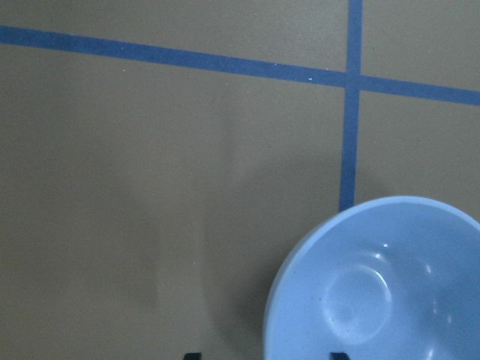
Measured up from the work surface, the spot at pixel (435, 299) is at 0.020 meters.
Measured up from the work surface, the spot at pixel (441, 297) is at 0.023 meters.
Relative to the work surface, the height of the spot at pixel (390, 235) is 0.024 meters.
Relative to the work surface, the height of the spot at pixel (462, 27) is 0.000 meters.
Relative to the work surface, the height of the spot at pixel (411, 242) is 0.025 meters.
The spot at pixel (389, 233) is 0.025 meters above the work surface.
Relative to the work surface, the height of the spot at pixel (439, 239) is 0.033 meters.
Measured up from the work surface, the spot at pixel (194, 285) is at 0.000 meters.
